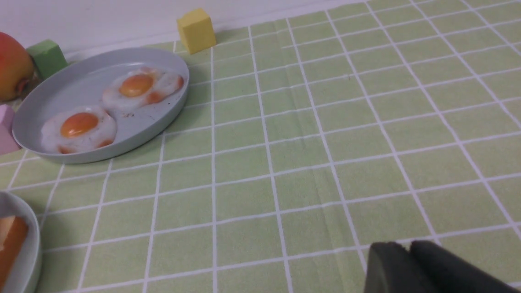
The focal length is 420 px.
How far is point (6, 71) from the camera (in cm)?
46.4
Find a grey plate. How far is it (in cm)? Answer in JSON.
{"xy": [71, 87], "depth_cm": 48.7}
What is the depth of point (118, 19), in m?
0.541
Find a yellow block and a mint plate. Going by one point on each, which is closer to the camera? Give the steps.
Yellow block: pixel (196, 25), depth ≈ 48.1 cm
Mint plate: pixel (23, 276), depth ≈ 30.1 cm
Depths: 30.1 < 48.1
Answer: mint plate
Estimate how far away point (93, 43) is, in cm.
56.4
